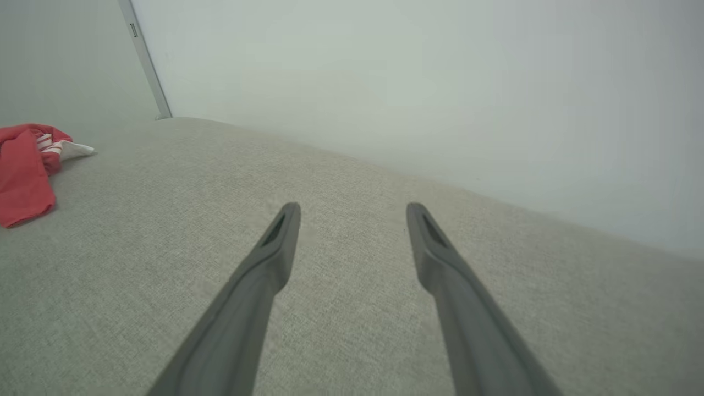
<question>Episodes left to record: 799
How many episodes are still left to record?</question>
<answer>There are 799 episodes left to record.</answer>
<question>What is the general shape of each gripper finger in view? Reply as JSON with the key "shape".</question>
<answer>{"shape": "long and tapered"}</answer>
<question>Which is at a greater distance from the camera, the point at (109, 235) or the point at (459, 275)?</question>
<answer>the point at (109, 235)</answer>
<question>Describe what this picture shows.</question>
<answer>Two grey gripper fingers reach over a mostly bare grey textured surface with pale walls behind it and a red and white cloth at the left edge.</answer>
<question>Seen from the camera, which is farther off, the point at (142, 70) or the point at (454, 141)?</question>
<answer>the point at (142, 70)</answer>
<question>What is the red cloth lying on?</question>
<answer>A grey textured surface</answer>
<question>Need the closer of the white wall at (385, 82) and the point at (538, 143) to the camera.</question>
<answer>the point at (538, 143)</answer>
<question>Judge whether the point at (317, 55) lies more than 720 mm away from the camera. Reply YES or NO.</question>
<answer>NO</answer>
